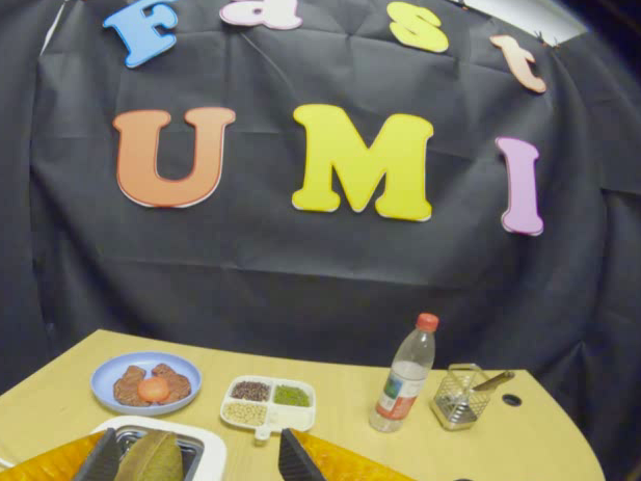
Check which of the point at <406, 152> and the point at <346, 429> is farther from the camera. the point at <406, 152>
what is distance of the point at <33, 75> to the camera 578 mm
Estimate depth: the point at <106, 76>. 714 mm
Is the point at <462, 352> further back in the scene than the point at <77, 174>? True or false? true
Is the point at <404, 276> less than 500 mm from the camera? True or false? false
I'd like to know the distance between the point at <106, 76> and the point at <406, 152>. 861 mm
Say how far the point at <77, 174> is from the point at <33, 75>. 424 mm
